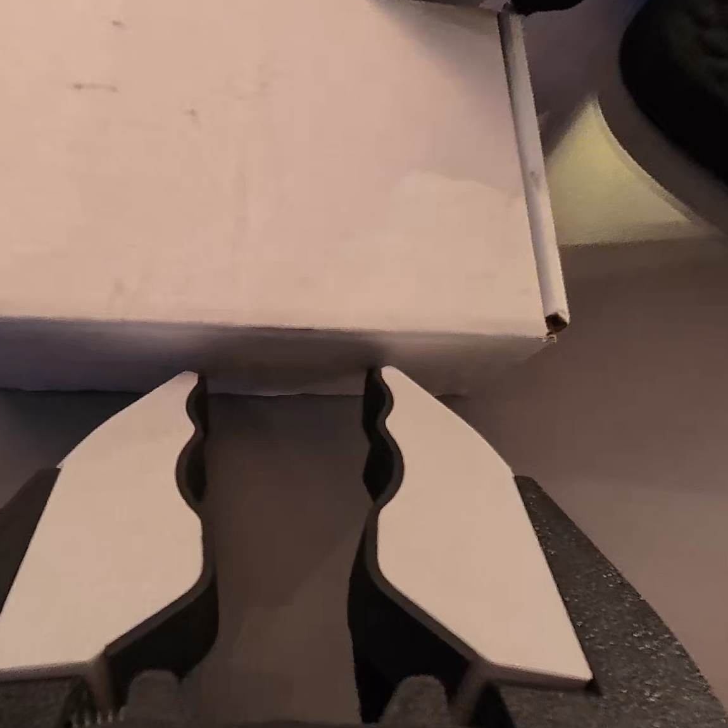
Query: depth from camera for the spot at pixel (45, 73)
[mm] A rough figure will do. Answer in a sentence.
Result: The spot at pixel (45, 73) is at a depth of 119mm.
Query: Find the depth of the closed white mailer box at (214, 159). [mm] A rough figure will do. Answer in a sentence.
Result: From the viewpoint of this photo, the closed white mailer box at (214, 159) is 124mm away.
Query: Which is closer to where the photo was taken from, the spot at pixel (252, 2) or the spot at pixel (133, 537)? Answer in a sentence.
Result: The nearer to the camera, of the spot at pixel (252, 2) and the spot at pixel (133, 537), is the spot at pixel (133, 537).
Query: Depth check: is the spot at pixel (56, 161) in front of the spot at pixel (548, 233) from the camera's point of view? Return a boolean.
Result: True
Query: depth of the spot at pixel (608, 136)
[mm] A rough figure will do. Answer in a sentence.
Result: The z-distance from the camera to the spot at pixel (608, 136) is 245mm.
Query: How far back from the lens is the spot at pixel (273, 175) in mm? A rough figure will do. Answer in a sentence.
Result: The estimated depth of the spot at pixel (273, 175) from the camera is 127mm.
